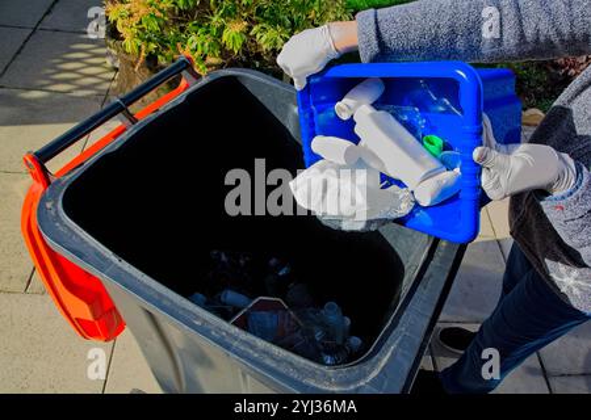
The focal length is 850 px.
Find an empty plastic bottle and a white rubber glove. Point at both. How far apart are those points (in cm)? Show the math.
Empty plastic bottle: pixel (403, 156), depth: about 135.9 cm
White rubber glove: pixel (522, 167), depth: about 130.5 cm
Gap across the image: about 17.6 cm
Depth gap = 135.9 - 130.5 = 5.4 cm
Distance = sqrt(gap across the image^2 + depth gap^2) = sqrt(17.6^2 + 5.4^2) = 18.4 cm
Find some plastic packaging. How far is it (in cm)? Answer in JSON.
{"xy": [350, 196], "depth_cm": 143.3}
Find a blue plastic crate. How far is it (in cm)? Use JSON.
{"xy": [437, 122], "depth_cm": 141.8}
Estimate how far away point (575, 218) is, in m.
1.349
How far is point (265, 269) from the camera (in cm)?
195.5
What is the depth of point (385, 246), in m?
1.684
